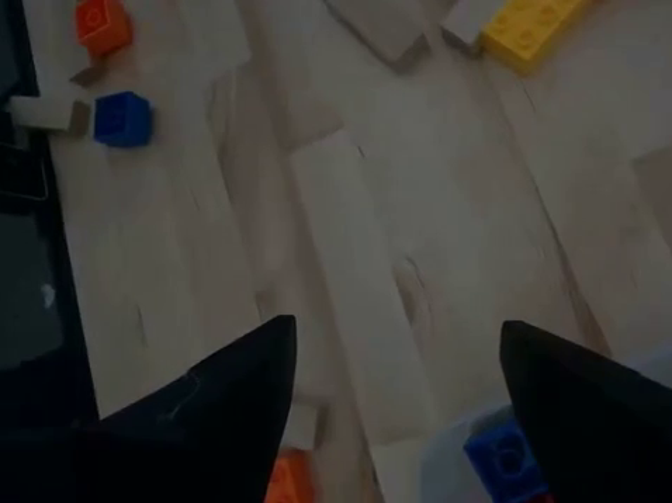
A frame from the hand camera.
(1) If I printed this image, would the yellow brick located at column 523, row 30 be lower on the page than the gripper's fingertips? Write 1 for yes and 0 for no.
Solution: 0
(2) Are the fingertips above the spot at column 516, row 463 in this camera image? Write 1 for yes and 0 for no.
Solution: 1
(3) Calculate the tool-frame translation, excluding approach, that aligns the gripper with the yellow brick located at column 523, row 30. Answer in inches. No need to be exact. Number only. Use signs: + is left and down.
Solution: [-3, -3]
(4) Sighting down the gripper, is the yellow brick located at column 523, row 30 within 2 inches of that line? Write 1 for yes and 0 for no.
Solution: 0
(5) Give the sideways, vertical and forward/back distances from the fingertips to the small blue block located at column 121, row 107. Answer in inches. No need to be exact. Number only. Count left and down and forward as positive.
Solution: [7, -2, 10]
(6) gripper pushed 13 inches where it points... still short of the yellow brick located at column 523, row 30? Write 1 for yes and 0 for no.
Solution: 0
